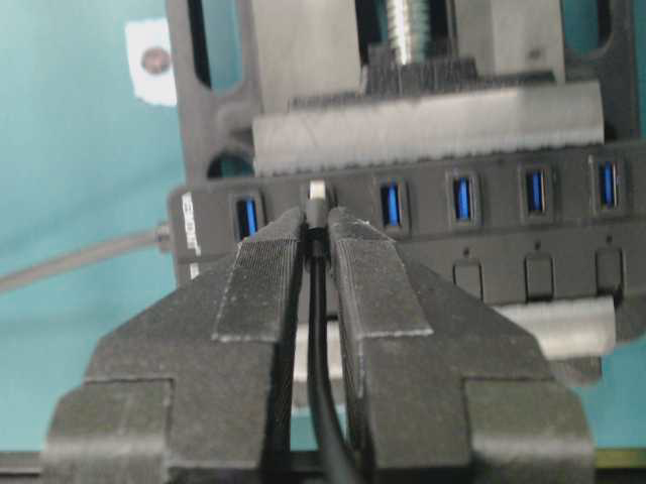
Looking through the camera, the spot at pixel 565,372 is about 7.9 inches away.
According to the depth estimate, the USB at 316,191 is 7.3 inches from the camera.
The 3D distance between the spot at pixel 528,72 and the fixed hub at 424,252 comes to 2.4 inches.
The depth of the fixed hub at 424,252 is 7.5 inches.
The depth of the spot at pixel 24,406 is 10.0 inches.
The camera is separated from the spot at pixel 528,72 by 7.5 inches.
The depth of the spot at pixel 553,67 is 8.2 inches.
